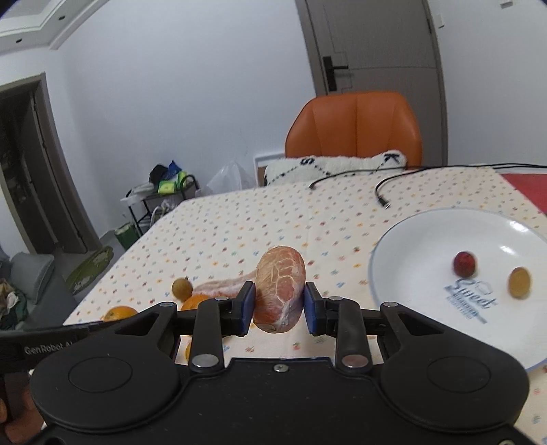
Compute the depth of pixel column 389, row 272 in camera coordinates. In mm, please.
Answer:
Looks like 205 mm.
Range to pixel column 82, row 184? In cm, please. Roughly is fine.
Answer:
Estimated at 201 cm.
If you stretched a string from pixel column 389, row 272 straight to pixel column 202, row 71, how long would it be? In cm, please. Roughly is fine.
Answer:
179 cm
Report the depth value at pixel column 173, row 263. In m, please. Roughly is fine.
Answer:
Pixel column 173, row 263 sits about 0.34 m away.
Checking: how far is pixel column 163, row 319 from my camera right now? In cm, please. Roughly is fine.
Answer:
Its depth is about 8 cm.
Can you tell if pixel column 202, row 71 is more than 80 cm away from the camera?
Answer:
Yep
